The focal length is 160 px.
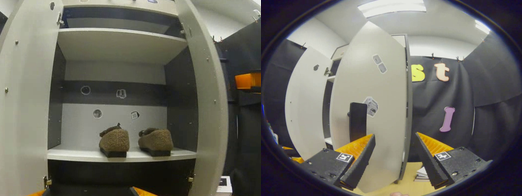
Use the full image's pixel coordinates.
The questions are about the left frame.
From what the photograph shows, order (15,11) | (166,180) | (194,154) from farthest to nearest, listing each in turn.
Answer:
(166,180) > (194,154) > (15,11)

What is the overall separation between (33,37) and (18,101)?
173 millimetres

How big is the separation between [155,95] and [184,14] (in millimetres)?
453

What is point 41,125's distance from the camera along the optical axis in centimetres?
34.8

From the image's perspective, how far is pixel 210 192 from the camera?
0.310 meters

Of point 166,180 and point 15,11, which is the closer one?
point 15,11

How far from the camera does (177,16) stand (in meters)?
0.600

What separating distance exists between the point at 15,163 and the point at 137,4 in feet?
2.421

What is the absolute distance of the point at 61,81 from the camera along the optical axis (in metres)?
0.628

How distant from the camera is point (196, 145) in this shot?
46.0cm

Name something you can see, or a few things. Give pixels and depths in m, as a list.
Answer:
- shoe cabinet (121, 45): 0.597 m

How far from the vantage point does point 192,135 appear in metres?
0.507

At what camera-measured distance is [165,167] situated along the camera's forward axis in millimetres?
619

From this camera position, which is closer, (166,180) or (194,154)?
(194,154)

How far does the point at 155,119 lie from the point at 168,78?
230mm

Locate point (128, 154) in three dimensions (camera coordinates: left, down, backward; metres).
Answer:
(0.001, 0.190, -0.446)

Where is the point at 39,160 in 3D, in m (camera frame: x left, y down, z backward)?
(0.221, 0.173, -0.316)

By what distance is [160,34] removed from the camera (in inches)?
21.20
